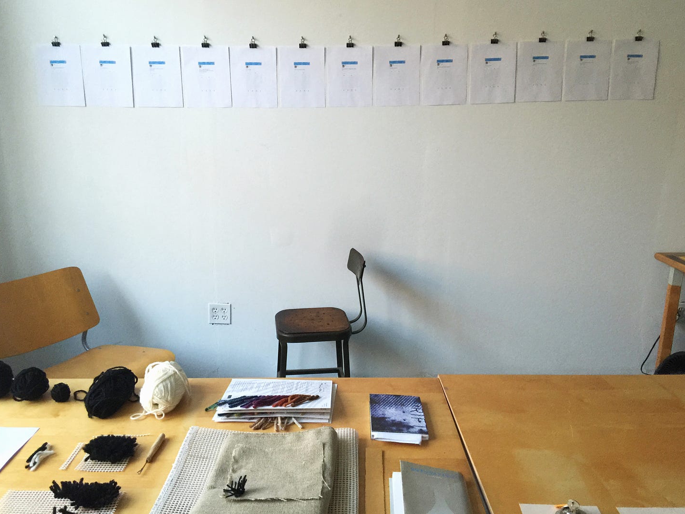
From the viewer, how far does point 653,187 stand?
7.36 feet

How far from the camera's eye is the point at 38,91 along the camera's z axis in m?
2.26

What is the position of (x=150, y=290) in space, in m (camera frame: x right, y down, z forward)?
(-1.03, 0.18, 2.44)

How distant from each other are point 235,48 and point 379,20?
27.7 inches

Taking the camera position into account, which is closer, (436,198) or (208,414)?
(208,414)

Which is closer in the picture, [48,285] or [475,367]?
[48,285]

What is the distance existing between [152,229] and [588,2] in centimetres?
239

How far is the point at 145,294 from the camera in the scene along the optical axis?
2.44 m

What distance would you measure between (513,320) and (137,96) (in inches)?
88.0

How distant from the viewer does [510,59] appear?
85.1 inches

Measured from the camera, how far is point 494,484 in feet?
2.94

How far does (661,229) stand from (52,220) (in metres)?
3.12

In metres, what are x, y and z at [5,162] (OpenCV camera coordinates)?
(-1.72, -0.48, 2.32)

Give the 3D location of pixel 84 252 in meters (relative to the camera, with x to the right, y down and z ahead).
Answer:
(-1.37, -0.02, 2.41)

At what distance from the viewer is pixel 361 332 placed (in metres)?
2.44

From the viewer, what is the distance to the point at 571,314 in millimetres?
2385

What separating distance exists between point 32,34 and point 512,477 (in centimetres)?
273

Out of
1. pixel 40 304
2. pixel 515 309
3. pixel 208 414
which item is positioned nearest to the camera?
pixel 208 414

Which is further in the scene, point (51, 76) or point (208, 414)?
point (51, 76)

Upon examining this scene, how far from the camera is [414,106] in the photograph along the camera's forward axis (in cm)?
221

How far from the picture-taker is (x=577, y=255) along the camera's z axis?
2.32 meters

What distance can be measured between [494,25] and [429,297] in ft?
4.43

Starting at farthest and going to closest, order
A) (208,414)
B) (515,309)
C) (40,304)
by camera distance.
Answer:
1. (515,309)
2. (40,304)
3. (208,414)
